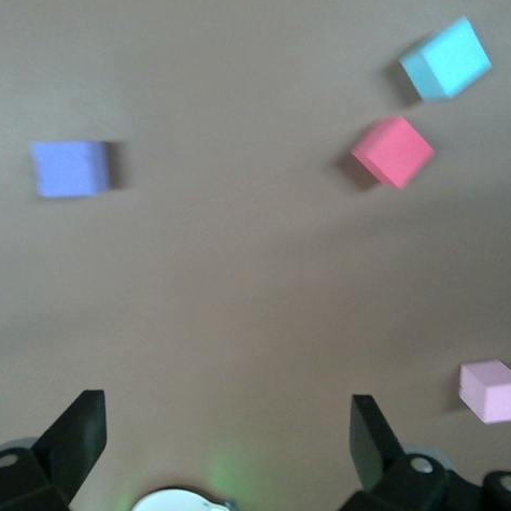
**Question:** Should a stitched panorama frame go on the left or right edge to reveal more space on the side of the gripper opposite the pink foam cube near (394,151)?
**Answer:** left

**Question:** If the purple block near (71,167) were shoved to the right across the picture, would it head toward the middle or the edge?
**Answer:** the middle

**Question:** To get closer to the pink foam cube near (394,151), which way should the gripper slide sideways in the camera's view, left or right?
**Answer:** right

